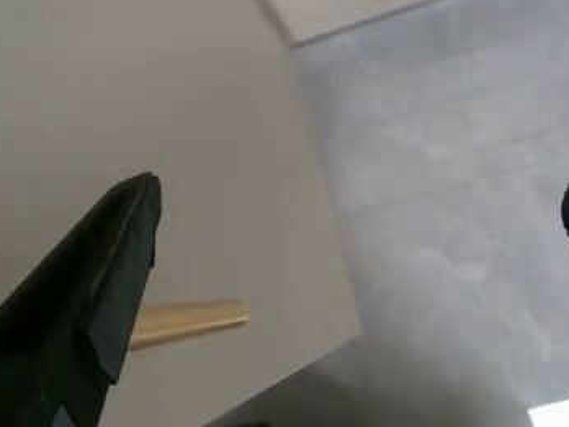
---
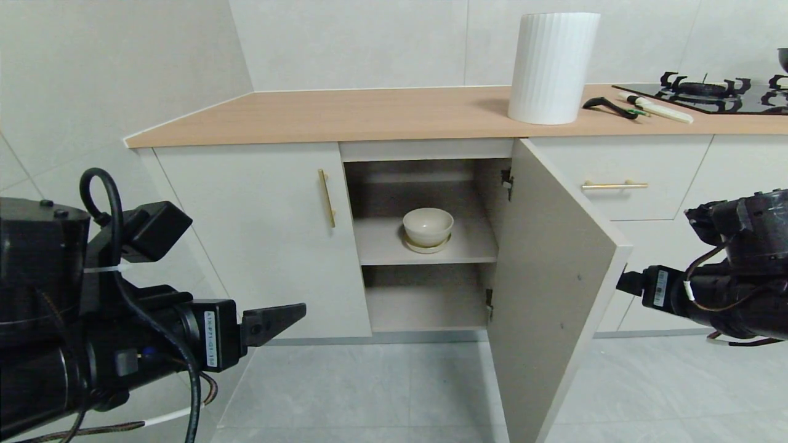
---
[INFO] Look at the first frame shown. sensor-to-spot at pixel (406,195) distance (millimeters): 727
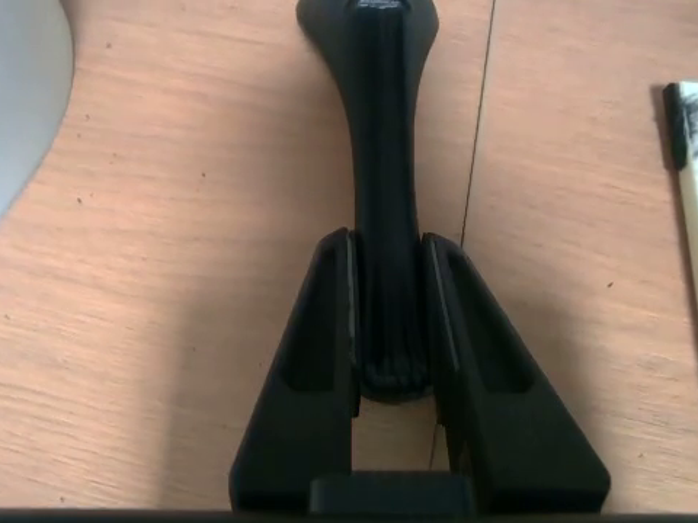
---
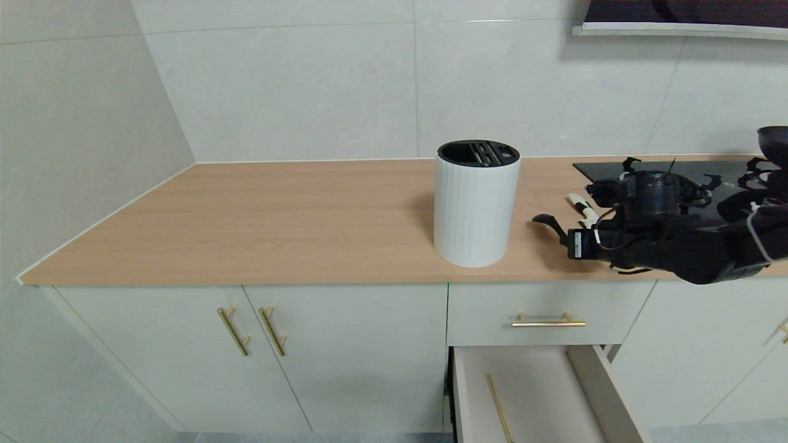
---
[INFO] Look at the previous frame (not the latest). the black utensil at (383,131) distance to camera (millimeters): 128
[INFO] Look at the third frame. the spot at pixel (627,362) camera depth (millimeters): 120
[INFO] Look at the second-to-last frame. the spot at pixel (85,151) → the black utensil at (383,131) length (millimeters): 89
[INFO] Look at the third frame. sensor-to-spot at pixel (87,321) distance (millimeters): 123
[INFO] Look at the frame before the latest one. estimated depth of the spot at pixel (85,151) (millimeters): 144
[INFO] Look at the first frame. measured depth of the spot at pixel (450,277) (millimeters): 695
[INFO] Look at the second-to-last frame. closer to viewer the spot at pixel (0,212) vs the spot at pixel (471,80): spot at pixel (0,212)
